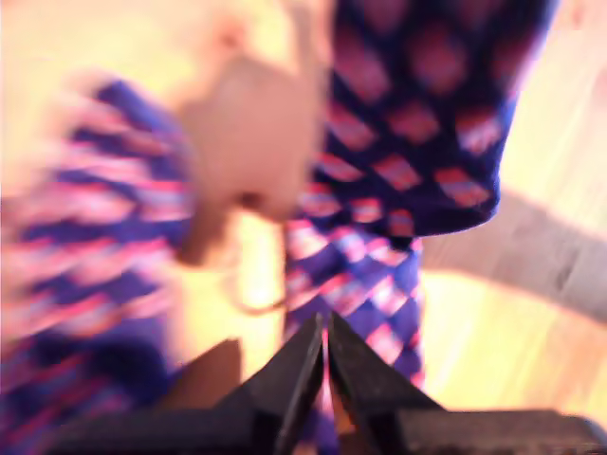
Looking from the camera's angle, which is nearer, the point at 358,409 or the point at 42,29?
the point at 358,409

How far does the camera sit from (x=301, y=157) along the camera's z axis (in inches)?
9.97

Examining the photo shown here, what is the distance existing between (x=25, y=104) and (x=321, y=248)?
0.17 m

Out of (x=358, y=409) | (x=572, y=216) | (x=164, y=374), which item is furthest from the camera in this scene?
(x=572, y=216)

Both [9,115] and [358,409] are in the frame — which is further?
[9,115]

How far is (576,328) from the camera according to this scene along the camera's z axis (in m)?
0.27

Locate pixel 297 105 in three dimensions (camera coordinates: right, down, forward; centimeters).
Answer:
(-1.0, -7.8, 25.7)

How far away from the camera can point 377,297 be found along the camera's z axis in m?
0.25

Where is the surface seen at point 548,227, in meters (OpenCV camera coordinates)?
(0.152, -0.005, 0.281)

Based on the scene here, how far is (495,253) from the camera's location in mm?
271

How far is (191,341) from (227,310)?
2.4 centimetres

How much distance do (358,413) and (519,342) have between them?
0.22 m

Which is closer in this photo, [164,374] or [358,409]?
[358,409]

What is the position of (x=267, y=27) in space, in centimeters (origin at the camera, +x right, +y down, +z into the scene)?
(-2.8, -12.6, 25.9)

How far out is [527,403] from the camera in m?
0.26

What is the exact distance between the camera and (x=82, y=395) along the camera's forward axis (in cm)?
19.1

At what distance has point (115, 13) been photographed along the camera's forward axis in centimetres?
24.0

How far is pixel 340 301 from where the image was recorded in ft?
0.80

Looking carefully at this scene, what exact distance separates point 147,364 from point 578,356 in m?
0.25

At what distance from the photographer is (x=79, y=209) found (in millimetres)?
219

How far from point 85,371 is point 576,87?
345 mm

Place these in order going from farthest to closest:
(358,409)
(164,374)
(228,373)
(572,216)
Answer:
(572,216), (228,373), (164,374), (358,409)

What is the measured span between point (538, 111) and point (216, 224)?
8.89 inches
